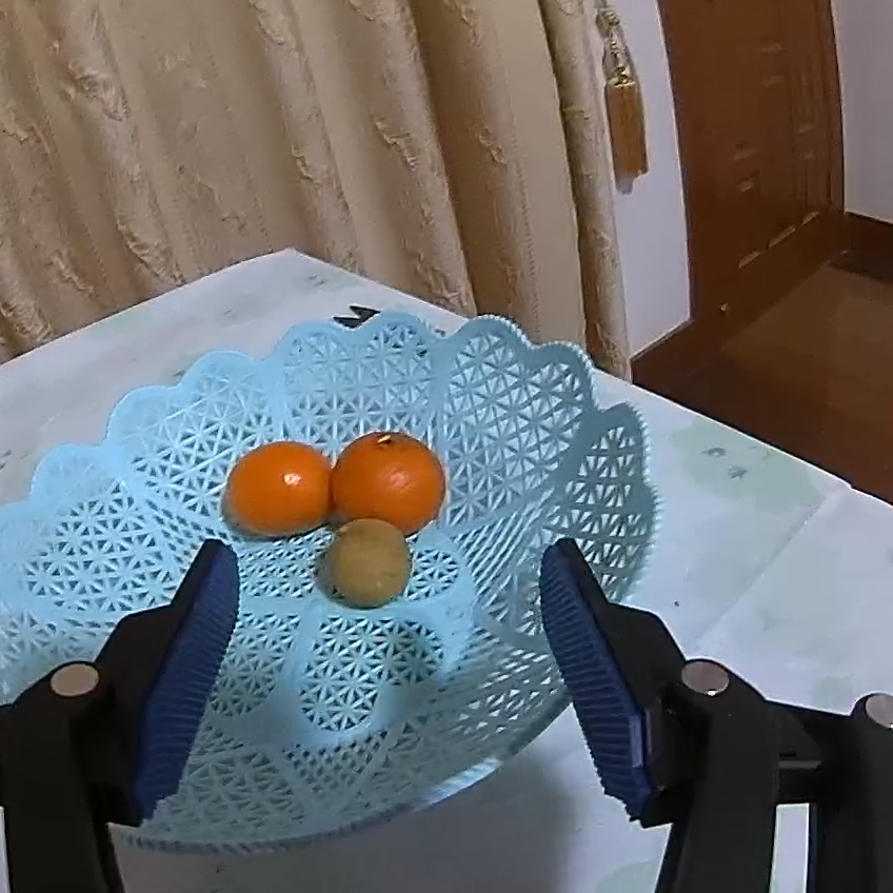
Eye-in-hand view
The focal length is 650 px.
> What's the straight distance from the pale yellow fruit at (x=370, y=563) over to the orange at (x=388, y=478)? I need it in centimeters.
approximately 3.2 cm
> Camera-wise, the orange at (x=388, y=478) or the blue lattice basket, which is closer?
the blue lattice basket
> Planning a pinch grasp on the pale yellow fruit at (x=370, y=563): how wide is it? I need it in centimeters.
approximately 2.6 cm
